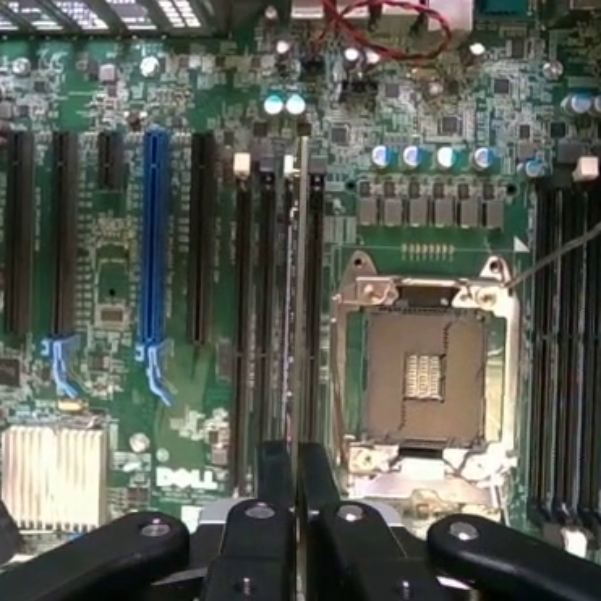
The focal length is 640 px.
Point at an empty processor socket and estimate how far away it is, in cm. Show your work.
Pixel: (423, 368)
Edges: (423, 445), (426, 312)
Apparent size = sqrt((426 - 423)^2 + (445 - 312)^2) = 133 px
Actual size ≈ 5.6 cm
Distance from the camera = focal length * actual size / apparent size = 640 * 5.6 / 133 = 26.9 cm
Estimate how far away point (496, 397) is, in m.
0.27
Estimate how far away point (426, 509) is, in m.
0.27
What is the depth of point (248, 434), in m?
0.27
